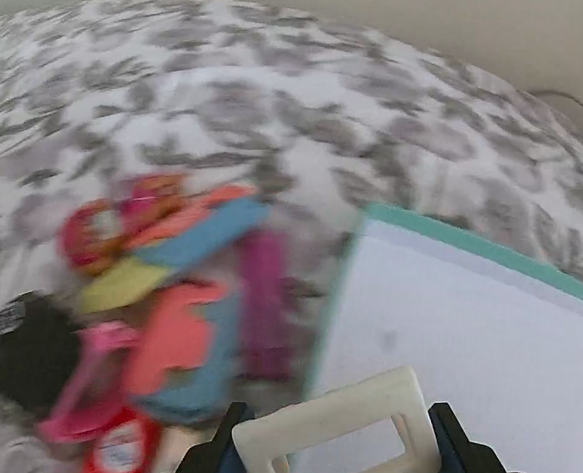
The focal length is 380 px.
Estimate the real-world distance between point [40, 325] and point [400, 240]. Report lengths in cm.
approximately 19.7 cm
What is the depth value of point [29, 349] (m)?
approximately 0.141 m
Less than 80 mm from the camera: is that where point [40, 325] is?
no
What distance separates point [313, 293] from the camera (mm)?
approximately 206 mm
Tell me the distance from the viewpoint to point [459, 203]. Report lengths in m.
approximately 0.245 m
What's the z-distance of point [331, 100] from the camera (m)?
approximately 0.289 m
